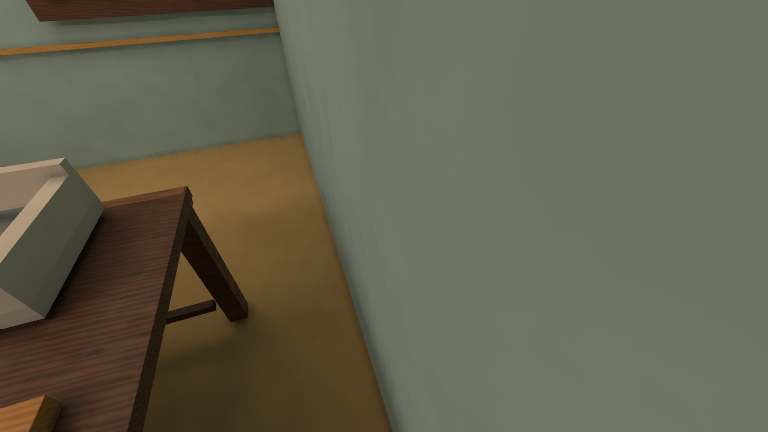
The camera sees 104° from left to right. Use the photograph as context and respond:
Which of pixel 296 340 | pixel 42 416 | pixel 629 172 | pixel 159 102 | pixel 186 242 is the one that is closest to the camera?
pixel 629 172

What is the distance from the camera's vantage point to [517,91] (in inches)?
6.24

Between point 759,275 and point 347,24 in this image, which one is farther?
point 347,24

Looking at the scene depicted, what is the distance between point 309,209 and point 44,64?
224.7 cm

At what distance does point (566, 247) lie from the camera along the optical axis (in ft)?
0.497

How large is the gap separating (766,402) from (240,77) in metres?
3.254

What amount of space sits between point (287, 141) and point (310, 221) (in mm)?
1295

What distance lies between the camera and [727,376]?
0.100 meters

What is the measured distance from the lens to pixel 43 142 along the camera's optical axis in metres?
2.546

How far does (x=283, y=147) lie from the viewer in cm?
299.9

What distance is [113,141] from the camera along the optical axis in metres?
2.708

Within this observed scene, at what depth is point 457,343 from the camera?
0.323 m

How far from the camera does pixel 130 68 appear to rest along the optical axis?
242.8 cm

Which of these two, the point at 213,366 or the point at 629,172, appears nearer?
the point at 629,172

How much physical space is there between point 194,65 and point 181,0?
0.474 m

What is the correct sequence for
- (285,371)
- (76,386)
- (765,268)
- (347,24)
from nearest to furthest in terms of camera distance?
(765,268), (347,24), (76,386), (285,371)

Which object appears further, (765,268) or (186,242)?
(186,242)

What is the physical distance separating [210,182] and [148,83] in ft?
3.160

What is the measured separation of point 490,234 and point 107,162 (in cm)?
373.0

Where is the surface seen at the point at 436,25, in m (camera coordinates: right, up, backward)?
(0.038, 0.138, -0.218)

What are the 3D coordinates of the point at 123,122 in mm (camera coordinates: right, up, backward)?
(-2282, 819, -2643)

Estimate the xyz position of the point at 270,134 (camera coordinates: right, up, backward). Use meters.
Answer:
(-1.177, 0.845, -3.129)

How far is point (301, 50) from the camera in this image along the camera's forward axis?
118.6 cm
